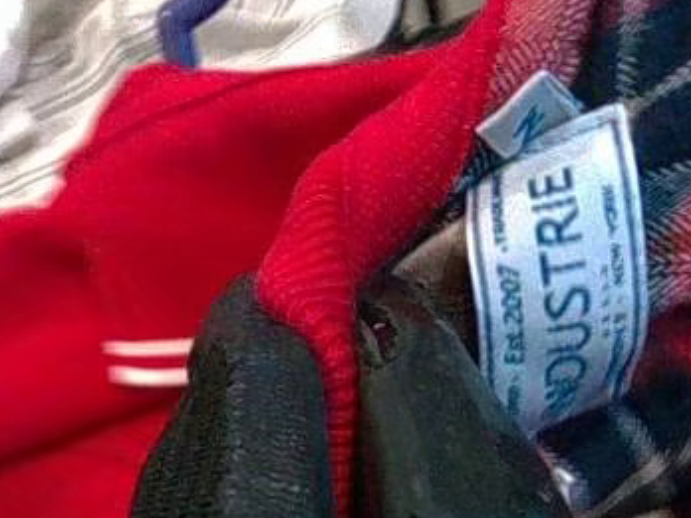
Question: What depth does the camera see the label @ x=558, y=270 at, in millimeters?
Answer: Around 89 mm.

Question: camera distance: the spot at x=564, y=465 less than the spot at x=290, y=312? Reply YES or NO.
Answer: NO

Question: i need the depth for the spot at x=552, y=441
(in millimeters)
Answer: It's about 98 mm away.

Question: depth of the spot at x=622, y=310
(in millimeters)
Answer: Around 91 mm.

